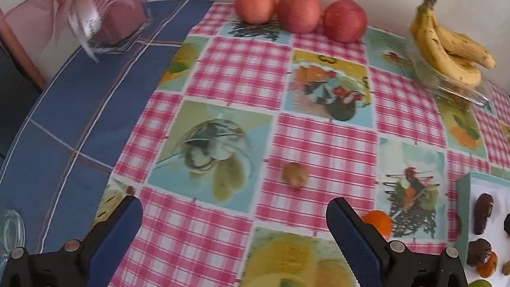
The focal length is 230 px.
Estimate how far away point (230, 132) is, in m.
0.254
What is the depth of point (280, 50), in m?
0.312
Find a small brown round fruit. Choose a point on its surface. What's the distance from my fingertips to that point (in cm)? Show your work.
Where the fingertips would meet: pixel (231, 190), depth ≈ 13.1 cm
Small brown round fruit: pixel (295, 174), depth ≈ 20.4 cm
Forward = object depth − fingertip depth = 20.4 − 13.1 = 7.3 cm
Right of the fingertips ≈ 5.9 cm
Down from the fingertips ≈ 0.6 cm
Distance = √(forward² + right² + down²) = √(7.3² + 5.9² + 0.6²) = 9.4 cm
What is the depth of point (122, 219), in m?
0.082
